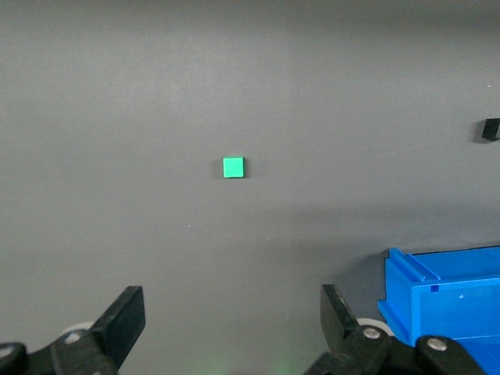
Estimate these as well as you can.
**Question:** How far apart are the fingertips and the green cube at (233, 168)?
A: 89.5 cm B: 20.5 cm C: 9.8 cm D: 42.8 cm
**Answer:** D

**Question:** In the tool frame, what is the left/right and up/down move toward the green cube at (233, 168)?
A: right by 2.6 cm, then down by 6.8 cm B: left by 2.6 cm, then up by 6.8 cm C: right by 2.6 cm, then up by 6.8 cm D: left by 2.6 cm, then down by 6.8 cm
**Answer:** B

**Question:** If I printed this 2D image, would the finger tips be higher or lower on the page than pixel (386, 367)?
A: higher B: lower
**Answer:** A

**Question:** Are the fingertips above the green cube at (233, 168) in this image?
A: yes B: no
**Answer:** B

